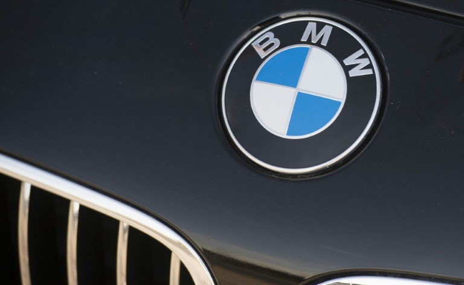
What's the minimum gripper opening that fits around the letter m (cm)?
1.4 cm
What's the minimum gripper opening that fits around the circular car badge at column 301, row 95 (cm)?
8.3 cm
What's the minimum gripper opening that fits around the blue quadrant of logo at column 310, row 113 (cm)?
2.1 cm
